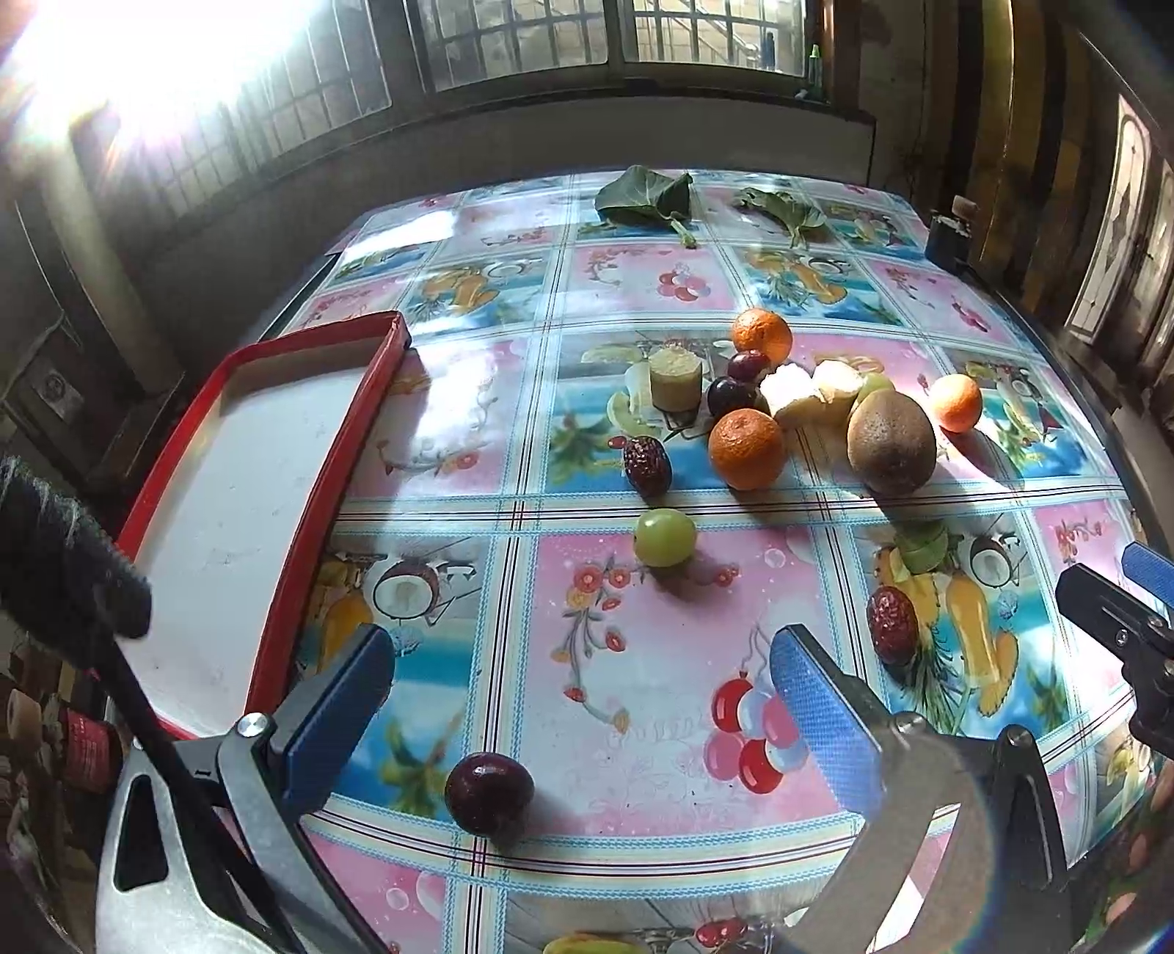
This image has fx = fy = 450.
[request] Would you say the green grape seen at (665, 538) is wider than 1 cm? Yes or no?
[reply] yes
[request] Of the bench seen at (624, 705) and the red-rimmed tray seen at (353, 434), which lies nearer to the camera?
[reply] the bench
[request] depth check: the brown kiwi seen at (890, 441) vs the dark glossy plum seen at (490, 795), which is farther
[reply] the brown kiwi
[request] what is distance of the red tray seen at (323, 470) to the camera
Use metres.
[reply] 0.199 m
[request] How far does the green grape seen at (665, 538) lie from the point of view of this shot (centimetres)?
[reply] 17.3 cm
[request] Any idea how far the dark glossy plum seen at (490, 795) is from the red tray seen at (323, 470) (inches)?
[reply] 6.6 in
